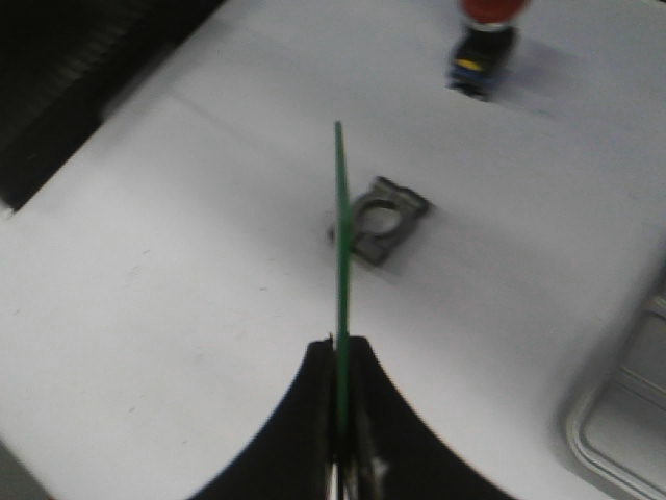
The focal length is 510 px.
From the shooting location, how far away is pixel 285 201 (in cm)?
34.9

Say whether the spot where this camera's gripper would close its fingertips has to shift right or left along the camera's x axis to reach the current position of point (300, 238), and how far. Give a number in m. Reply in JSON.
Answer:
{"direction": "left", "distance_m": 0.023}

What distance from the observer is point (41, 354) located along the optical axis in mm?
335

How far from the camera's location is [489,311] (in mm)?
295

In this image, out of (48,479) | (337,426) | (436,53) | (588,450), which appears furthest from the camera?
(436,53)

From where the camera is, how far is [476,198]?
324 millimetres

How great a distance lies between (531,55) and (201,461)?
33.7 centimetres

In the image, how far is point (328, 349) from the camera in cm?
10.7

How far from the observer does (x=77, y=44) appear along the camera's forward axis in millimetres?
402

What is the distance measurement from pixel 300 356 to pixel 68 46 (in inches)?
12.01

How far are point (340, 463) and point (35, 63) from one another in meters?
0.422

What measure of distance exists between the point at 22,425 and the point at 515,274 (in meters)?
0.313

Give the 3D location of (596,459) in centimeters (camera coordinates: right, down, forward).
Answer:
(13.1, 10.9, 25.4)

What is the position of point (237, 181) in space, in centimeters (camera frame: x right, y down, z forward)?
(-6.5, -4.0, 36.3)

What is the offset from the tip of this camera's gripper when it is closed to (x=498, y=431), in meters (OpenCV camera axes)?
(0.085, 0.069, 0.153)

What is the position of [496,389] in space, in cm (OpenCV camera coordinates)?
(9.0, 8.1, 27.8)

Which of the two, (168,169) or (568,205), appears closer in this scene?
(568,205)

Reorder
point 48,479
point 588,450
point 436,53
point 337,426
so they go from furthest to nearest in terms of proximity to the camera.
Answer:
1. point 436,53
2. point 48,479
3. point 588,450
4. point 337,426

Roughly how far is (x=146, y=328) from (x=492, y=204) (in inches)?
9.17

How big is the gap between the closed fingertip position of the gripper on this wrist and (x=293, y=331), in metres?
0.198

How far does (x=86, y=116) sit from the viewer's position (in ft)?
1.303

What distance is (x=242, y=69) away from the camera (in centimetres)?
40.5

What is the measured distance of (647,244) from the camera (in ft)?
0.963

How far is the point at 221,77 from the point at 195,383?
23.4 cm

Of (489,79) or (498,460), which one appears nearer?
(498,460)

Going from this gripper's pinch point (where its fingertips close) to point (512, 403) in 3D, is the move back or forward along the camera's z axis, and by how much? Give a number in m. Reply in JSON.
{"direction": "forward", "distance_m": 0.157}

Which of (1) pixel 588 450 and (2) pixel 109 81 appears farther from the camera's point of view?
(2) pixel 109 81
